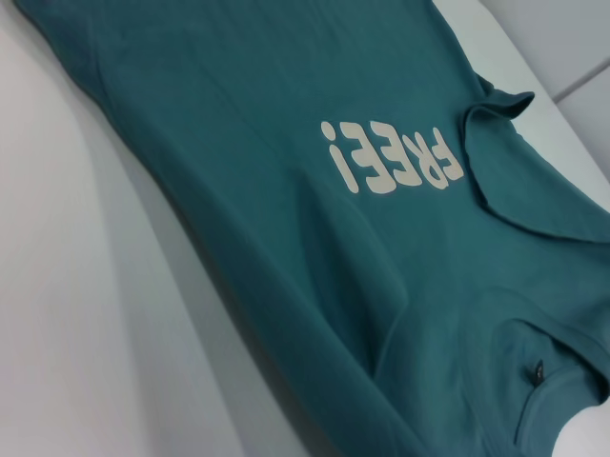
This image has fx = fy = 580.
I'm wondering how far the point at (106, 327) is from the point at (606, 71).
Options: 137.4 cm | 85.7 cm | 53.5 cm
85.7 cm

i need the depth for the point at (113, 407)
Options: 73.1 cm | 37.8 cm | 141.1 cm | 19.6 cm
19.6 cm

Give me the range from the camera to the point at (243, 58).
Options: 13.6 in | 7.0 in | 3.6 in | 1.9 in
13.6 in

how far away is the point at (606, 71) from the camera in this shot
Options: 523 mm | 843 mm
843 mm

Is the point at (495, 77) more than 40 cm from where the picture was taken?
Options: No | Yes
Yes

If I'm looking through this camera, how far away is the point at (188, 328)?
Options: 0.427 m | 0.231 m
0.231 m

